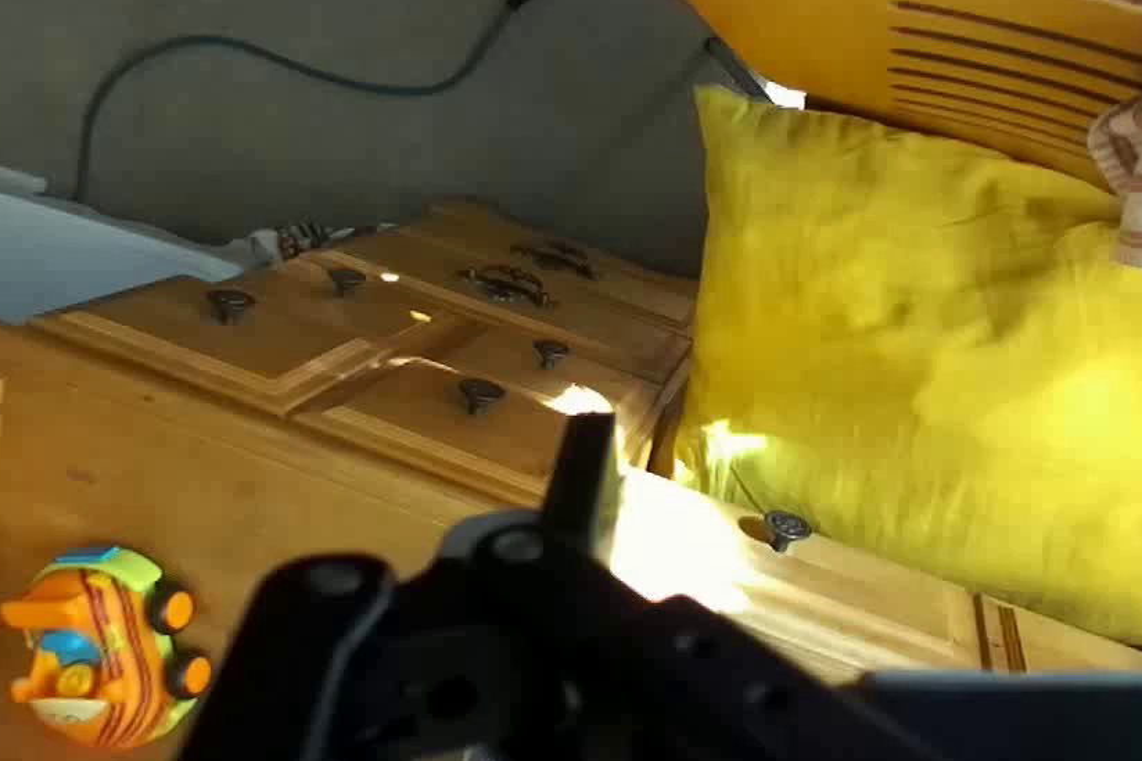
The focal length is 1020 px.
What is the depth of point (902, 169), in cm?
71.8
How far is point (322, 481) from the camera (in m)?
0.580
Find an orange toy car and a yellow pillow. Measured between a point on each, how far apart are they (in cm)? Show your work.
Orange toy car: at (99, 657), depth ≈ 57.8 cm
Yellow pillow: at (951, 336), depth ≈ 71.9 cm
Offset across the image ≈ 55.1 cm
Depth offset = 71.9 − 57.8 = 14.1 cm
Straight-line distance = √(offset across the image² + depth offset²) = √(55.1² + 14.1²) = 56.9 cm
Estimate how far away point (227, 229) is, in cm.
138.0
